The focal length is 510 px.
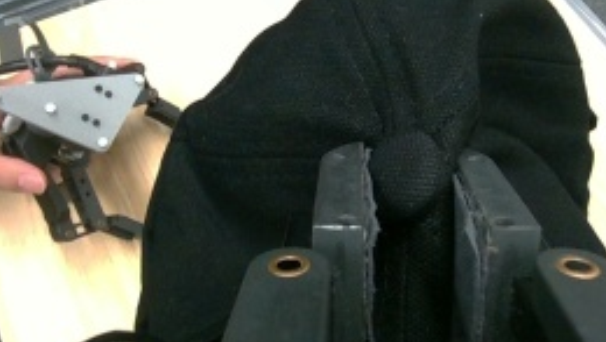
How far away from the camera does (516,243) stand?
7.4 centimetres

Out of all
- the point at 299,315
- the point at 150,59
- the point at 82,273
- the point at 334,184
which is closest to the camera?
the point at 299,315

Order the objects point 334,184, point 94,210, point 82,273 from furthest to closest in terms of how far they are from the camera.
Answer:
point 82,273 > point 94,210 > point 334,184

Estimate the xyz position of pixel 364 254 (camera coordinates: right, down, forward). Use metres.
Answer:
(0.010, 0.013, 0.078)

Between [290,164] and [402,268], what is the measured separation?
0.130 ft

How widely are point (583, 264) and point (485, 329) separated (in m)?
0.020

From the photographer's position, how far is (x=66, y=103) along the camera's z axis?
0.319 metres

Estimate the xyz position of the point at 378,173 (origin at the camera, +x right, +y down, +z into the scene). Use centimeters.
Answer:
(1.5, 0.0, 9.7)

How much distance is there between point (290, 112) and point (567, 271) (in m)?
0.069

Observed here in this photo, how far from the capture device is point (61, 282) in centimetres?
41.2

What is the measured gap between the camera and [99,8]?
1.692 feet

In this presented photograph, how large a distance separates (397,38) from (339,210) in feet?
0.184

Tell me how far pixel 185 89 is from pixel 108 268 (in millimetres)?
169

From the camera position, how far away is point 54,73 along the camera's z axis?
35.3cm

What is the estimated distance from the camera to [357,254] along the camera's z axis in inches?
3.06

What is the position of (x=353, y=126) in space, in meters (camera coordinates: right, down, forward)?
(0.011, -0.010, 0.109)

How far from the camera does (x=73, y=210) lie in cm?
39.5

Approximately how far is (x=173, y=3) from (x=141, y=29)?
0.139 feet

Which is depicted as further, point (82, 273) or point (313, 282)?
point (82, 273)

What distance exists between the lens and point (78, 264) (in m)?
0.417

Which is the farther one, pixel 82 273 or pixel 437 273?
pixel 82 273

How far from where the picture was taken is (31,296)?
0.409 m

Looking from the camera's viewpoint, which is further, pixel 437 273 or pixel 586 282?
pixel 437 273
